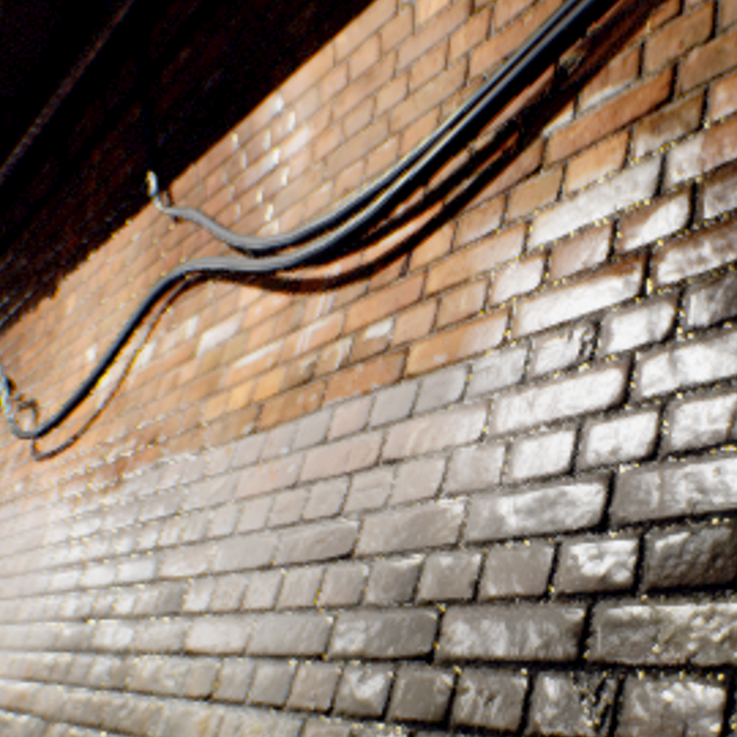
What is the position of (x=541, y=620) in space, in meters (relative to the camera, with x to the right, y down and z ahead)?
(0.23, 0.34, 1.13)

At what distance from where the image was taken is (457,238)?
1.84 m

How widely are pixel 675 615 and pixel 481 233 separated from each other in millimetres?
987

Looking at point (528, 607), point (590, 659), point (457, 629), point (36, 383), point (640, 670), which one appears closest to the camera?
point (640, 670)

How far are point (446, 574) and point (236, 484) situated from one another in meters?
0.97

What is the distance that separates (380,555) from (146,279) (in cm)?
242

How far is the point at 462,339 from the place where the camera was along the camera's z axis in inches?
65.0

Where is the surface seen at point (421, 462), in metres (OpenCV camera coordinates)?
(0.10, 0.17, 1.57)

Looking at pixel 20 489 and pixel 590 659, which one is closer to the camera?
pixel 590 659

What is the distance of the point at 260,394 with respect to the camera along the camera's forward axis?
2.36 meters

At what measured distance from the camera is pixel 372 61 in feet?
8.26

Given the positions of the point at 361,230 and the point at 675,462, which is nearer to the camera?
the point at 675,462

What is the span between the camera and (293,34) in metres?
2.93

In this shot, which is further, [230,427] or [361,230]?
[230,427]

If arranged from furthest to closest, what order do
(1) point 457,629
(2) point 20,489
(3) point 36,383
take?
(3) point 36,383, (2) point 20,489, (1) point 457,629

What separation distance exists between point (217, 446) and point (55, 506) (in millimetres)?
1376

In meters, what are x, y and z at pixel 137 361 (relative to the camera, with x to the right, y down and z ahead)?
(-0.79, 0.00, 3.46)

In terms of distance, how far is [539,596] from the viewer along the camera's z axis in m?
1.16

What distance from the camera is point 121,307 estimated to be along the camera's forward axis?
3.91 m

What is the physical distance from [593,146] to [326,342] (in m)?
0.85

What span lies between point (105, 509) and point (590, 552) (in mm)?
2235

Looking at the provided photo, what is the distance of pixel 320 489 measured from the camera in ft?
6.08

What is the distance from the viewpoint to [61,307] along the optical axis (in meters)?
4.72
